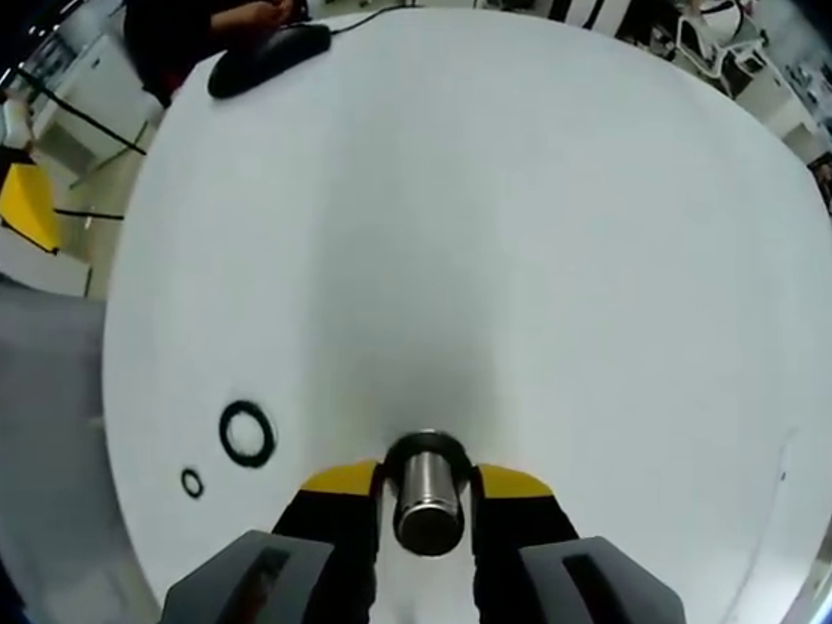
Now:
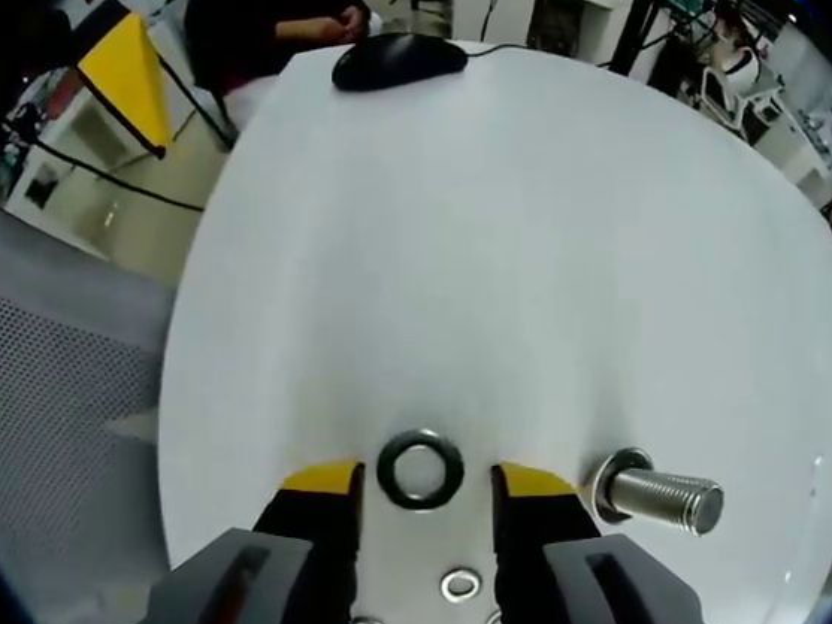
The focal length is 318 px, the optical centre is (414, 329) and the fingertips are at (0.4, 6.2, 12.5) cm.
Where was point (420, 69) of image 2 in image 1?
[289, 58]
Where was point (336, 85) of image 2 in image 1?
[212, 94]
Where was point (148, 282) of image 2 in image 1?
[91, 305]
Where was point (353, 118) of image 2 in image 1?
[228, 123]
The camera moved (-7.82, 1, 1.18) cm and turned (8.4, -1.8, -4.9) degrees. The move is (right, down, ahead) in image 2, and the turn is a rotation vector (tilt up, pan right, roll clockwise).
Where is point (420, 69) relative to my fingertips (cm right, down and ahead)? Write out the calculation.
In image 1: (289, 58)
Lens distortion: too large to triangulate
Depth by eye ≈ 17.7 cm
Right of the camera ≈ 0.5 cm
Down from the camera ≈ -19.3 cm
Offset = (right, down, depth) - fingertips = (0.5, -19.3, 17.7) - (0.4, 6.2, 12.5) = (0.1, -25.5, 5.2) cm
Between the fingers? no
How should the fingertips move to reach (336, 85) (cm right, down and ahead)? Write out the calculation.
In image 1: (212, 94)
Lens distortion: too large to triangulate
Depth by eye ≈ 18.3 cm
Right of the camera ≈ -5.9 cm
Down from the camera ≈ -18.5 cm
Offset = (right, down, depth) - fingertips = (-5.9, -18.5, 18.3) - (0.4, 6.2, 12.5) = (-6.3, -24.7, 5.8) cm
Between the fingers? no
